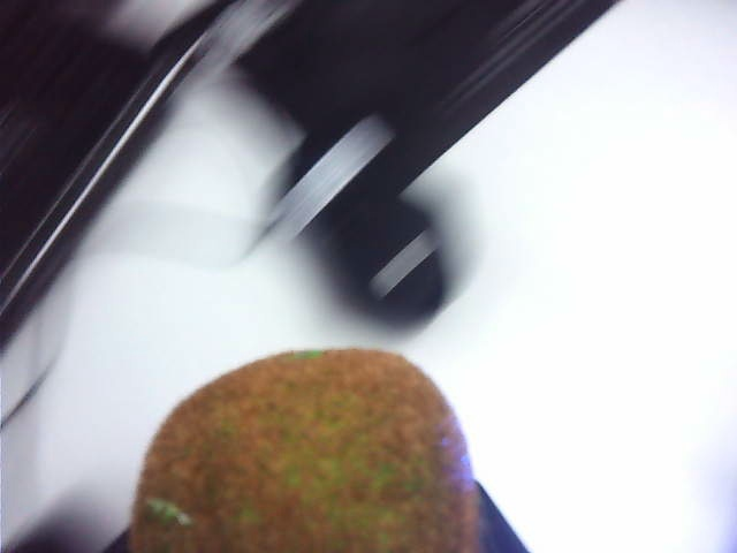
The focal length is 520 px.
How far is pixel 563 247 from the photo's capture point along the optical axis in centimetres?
27.8

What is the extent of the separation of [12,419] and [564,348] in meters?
0.270

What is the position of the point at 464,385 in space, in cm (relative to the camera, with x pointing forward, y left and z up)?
(25.1, -4.1, -5.2)

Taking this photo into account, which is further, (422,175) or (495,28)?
(495,28)

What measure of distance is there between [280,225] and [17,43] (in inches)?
7.09

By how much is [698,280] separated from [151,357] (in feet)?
0.918

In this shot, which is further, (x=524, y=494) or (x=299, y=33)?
(x=299, y=33)

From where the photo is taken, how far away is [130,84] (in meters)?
0.293

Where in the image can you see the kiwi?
[311, 461]

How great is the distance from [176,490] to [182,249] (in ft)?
0.794

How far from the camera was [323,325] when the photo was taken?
26.6 cm

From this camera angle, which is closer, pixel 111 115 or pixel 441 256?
pixel 441 256

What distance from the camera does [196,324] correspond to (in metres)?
0.270

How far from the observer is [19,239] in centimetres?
26.2

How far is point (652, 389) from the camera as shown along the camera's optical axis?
0.246 metres

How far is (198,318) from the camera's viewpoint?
0.889 feet

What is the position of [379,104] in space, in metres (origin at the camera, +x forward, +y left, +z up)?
(0.321, -0.001, 0.106)

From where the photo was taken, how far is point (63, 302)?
27.8 cm
